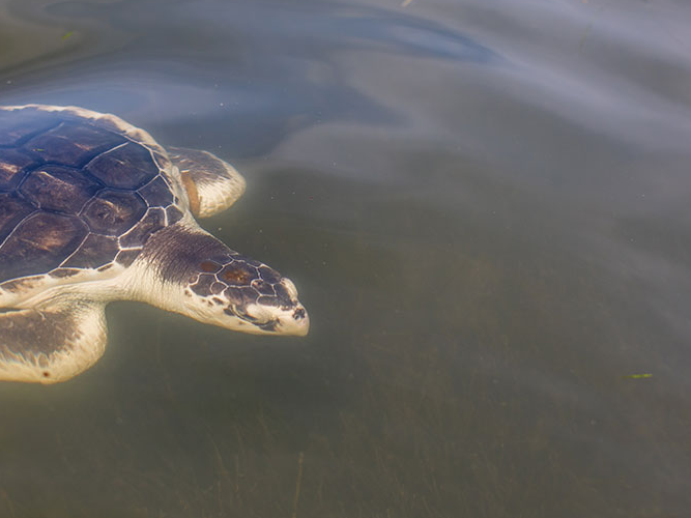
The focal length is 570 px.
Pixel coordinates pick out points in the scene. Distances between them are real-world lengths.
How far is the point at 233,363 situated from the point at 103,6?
11.9 feet

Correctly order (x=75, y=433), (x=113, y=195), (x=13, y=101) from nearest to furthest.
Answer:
1. (x=75, y=433)
2. (x=113, y=195)
3. (x=13, y=101)

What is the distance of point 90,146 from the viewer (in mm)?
3146

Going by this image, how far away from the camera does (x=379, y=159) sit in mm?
3858

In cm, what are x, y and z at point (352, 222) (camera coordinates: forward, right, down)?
(342, 2, -21)

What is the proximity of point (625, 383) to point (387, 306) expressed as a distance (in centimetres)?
114

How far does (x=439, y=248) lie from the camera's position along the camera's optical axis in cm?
337

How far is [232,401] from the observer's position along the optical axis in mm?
2515

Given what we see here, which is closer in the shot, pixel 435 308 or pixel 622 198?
pixel 435 308

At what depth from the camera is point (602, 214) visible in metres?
3.74

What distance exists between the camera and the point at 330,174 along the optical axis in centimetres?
368

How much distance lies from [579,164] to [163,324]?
2.88 m

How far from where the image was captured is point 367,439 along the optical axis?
8.26 ft

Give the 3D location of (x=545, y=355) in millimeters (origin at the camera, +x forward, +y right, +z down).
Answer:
(2979, 948, 477)

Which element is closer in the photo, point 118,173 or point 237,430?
point 237,430

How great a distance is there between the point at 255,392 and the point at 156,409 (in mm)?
452

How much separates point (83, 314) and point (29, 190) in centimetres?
73

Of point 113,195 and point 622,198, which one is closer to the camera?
point 113,195

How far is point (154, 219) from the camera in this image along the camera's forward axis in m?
3.10

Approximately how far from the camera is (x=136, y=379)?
2.52 m

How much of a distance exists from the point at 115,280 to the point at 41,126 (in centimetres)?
112

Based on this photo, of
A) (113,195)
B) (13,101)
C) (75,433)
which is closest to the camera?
(75,433)

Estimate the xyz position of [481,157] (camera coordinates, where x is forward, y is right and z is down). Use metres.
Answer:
(3.98, 0.86, -0.66)
